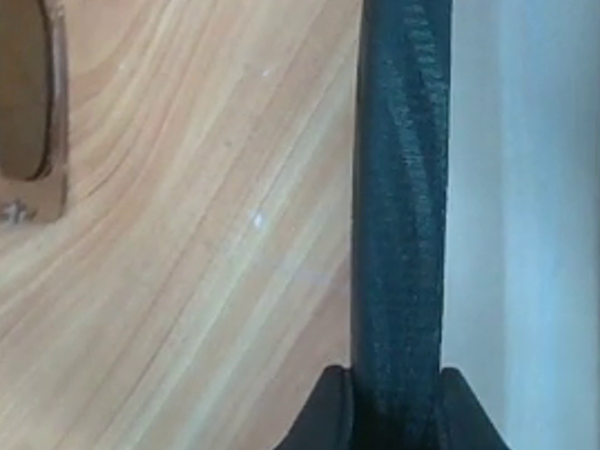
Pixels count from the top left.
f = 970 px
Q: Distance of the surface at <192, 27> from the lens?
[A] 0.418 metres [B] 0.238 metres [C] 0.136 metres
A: B
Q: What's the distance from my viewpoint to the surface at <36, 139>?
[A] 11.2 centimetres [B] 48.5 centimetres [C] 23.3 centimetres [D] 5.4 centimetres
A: C
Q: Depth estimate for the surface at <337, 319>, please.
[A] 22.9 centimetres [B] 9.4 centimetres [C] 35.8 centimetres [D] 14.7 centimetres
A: A
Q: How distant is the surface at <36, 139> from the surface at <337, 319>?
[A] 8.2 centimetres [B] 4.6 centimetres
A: A
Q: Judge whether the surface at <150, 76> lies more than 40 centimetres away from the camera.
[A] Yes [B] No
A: B
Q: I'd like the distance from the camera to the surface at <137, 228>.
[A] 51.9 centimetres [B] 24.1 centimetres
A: B
